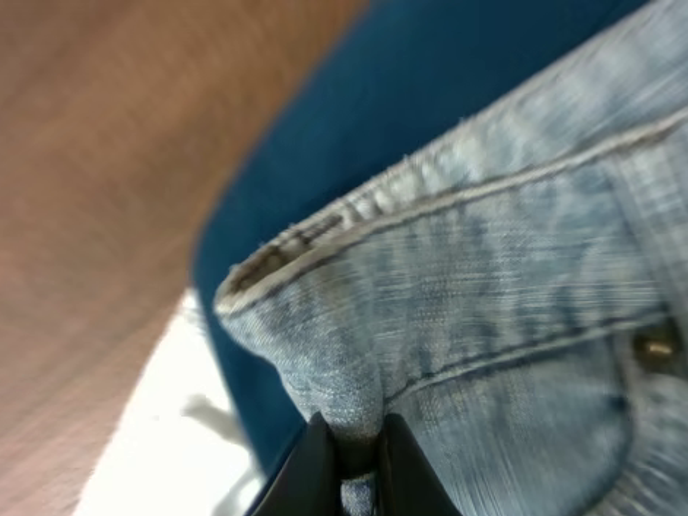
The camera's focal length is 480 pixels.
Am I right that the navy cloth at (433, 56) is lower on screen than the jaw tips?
No.
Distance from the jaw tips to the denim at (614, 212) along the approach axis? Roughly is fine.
Approx. 40 mm.
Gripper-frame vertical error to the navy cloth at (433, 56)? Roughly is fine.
Up by 68 mm.
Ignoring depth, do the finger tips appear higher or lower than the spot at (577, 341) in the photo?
Lower.
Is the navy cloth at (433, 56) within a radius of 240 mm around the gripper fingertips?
Yes.
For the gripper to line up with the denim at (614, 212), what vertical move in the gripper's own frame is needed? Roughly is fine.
Up by 34 mm.
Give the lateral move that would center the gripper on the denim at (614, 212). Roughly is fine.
Right by 61 mm.
